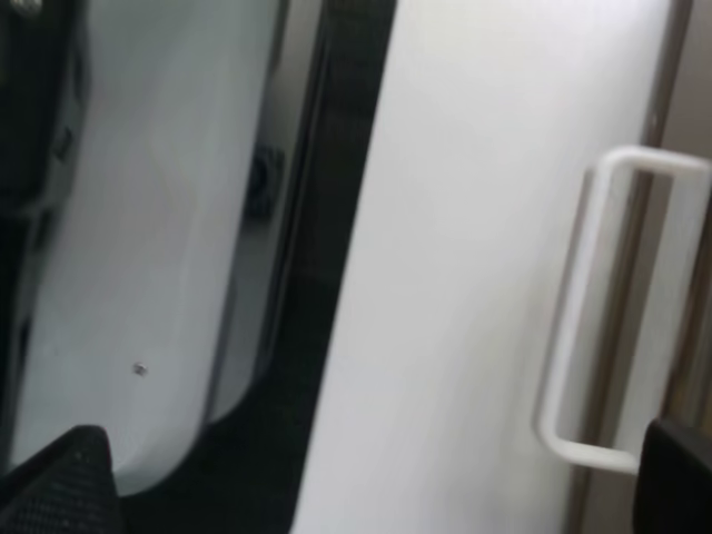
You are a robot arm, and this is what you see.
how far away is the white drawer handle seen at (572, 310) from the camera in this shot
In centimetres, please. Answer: 21.3 centimetres
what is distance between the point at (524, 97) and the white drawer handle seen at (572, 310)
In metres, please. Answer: 0.107 metres
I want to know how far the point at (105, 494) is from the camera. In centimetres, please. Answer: 10.3 centimetres
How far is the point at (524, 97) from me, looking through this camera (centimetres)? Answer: 28.0 centimetres
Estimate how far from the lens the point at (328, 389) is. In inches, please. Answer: 11.4 inches
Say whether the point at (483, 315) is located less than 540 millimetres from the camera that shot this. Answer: yes
